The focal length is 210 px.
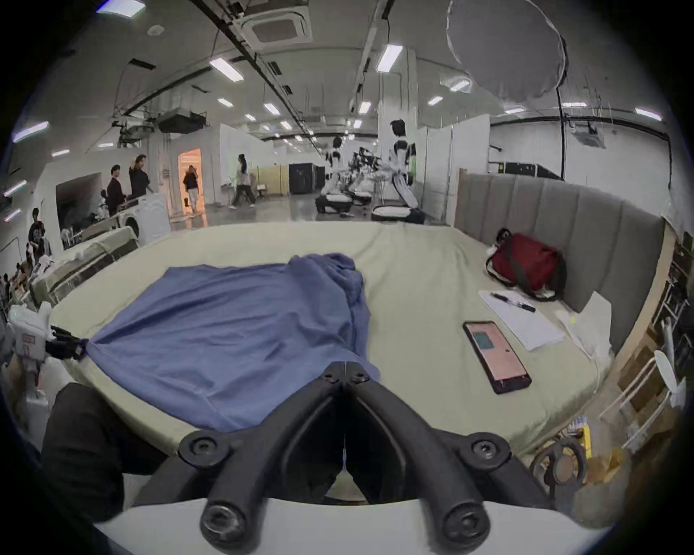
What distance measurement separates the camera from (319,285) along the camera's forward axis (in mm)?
424

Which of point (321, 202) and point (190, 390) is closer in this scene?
point (190, 390)

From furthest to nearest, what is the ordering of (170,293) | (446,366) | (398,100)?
(398,100) > (170,293) > (446,366)

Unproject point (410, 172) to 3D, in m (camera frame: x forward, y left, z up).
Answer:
(2.426, -0.849, 1.402)

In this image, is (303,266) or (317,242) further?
(317,242)

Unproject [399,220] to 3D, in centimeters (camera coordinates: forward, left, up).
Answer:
(246.3, -66.5, 72.6)

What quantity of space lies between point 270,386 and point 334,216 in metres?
3.638

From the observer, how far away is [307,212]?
4.271 metres

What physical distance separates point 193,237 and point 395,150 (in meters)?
2.333

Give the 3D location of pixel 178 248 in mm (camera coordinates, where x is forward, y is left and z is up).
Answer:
(775, 822, 146)

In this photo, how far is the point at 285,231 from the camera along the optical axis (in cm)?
94.5

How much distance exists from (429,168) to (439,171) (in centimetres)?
41.5

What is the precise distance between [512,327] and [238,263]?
29.62 inches

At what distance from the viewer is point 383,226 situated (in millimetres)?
1052

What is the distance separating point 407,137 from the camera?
215.3 centimetres

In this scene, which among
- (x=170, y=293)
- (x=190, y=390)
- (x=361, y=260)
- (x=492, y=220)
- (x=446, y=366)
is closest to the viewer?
(x=190, y=390)

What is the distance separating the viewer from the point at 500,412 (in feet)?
0.602

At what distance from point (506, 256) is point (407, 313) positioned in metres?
0.451

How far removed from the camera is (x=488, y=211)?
0.782 meters

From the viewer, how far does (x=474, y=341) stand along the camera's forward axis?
303 mm

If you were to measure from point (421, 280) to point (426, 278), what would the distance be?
0.067 ft

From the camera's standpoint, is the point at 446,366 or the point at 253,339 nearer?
the point at 446,366

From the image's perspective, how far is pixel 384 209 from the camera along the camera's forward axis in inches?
99.86
